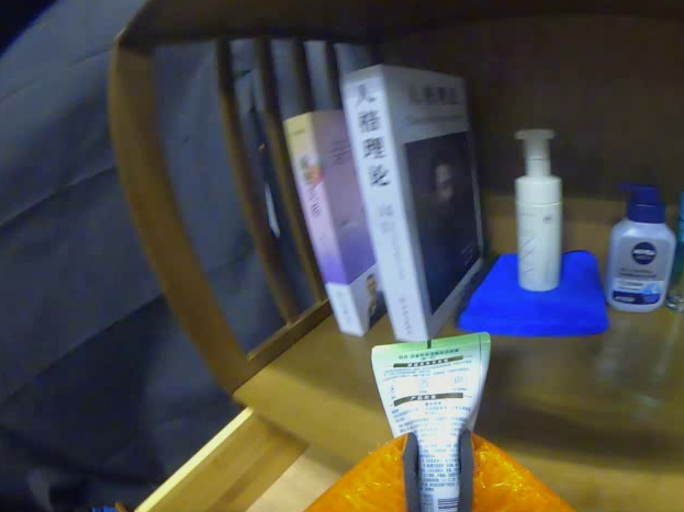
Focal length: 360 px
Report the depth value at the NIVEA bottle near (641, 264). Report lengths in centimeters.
22.8 cm
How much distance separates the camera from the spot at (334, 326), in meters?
0.378 m
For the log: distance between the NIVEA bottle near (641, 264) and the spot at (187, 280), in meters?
0.383 m
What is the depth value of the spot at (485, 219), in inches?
16.4 in
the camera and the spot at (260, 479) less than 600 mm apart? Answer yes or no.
yes
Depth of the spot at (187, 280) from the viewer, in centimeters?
27.6 cm
